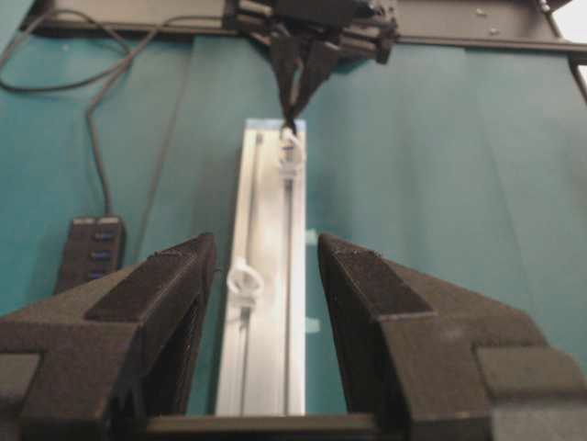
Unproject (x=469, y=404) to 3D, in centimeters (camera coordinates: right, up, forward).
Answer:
(2.2, -2.3, 7.0)

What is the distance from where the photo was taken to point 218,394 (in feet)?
1.324

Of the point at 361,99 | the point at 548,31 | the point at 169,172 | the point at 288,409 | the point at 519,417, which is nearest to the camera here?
the point at 519,417

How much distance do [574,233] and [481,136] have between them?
146 mm

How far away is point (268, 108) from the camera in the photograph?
64.7 cm

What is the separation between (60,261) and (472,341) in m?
0.479

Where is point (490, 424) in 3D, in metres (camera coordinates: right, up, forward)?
(0.025, -0.024, 0.068)

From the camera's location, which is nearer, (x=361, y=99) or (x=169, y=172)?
(x=169, y=172)

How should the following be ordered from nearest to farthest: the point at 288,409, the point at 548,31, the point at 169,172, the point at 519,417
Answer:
the point at 519,417 < the point at 288,409 < the point at 169,172 < the point at 548,31

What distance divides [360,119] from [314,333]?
0.892ft

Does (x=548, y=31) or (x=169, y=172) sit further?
(x=548, y=31)

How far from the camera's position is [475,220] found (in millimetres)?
544

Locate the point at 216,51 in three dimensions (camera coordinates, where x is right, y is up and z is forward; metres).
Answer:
(-0.080, 0.204, 0.721)

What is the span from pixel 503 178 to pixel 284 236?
23.8 centimetres

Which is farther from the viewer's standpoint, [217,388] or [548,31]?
[548,31]

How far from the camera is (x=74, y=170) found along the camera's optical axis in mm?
582

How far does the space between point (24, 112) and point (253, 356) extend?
0.402m

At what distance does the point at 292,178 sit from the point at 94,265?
0.194 metres

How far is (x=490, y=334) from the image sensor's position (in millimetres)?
82

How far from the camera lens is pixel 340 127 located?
62.9 centimetres

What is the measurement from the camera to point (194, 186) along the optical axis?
0.566 metres

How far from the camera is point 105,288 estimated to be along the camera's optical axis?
102 millimetres

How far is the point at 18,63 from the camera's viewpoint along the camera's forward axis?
2.309ft
